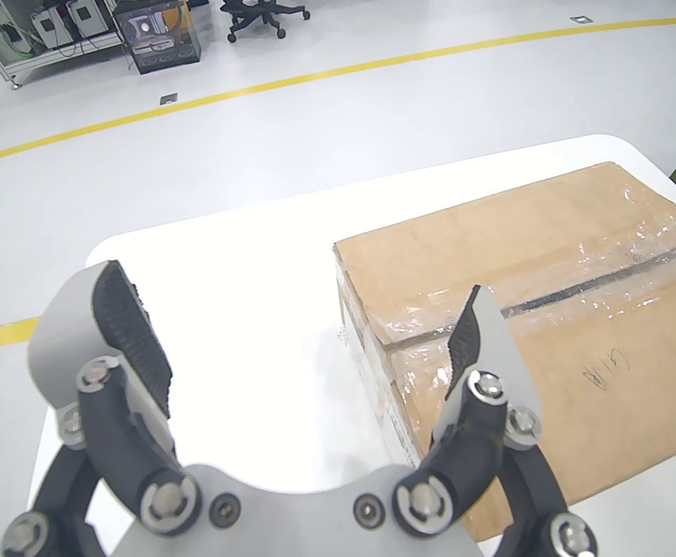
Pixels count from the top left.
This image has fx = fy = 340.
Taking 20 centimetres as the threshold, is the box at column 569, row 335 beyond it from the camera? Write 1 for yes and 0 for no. 1
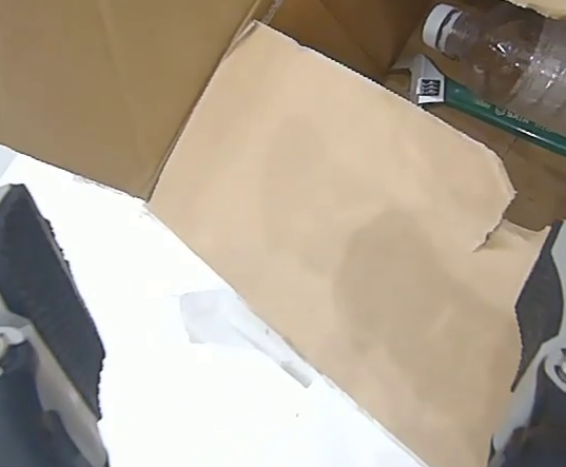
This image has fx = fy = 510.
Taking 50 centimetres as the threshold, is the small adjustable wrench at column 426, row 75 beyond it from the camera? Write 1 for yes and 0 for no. 0
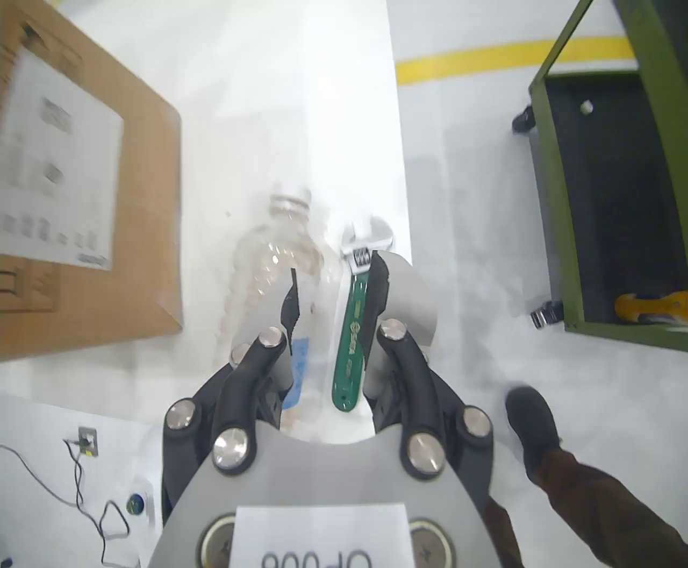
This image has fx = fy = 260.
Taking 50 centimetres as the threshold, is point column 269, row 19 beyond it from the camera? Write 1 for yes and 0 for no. 0
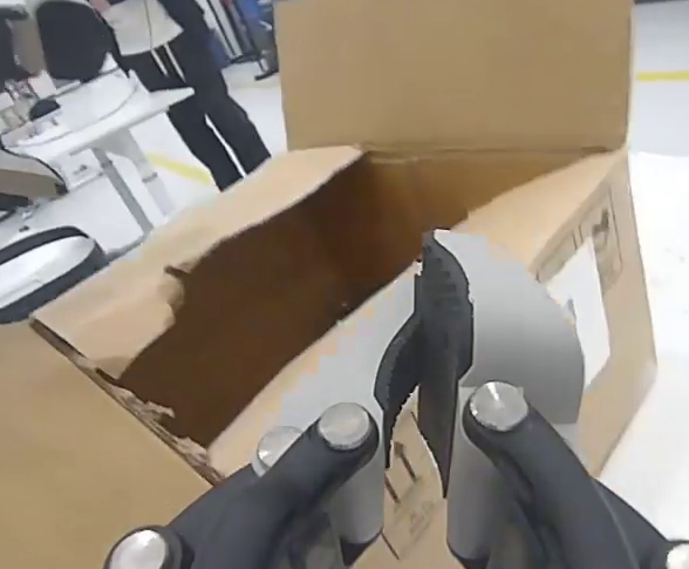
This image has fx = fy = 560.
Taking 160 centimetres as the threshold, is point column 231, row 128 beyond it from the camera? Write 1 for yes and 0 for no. 1
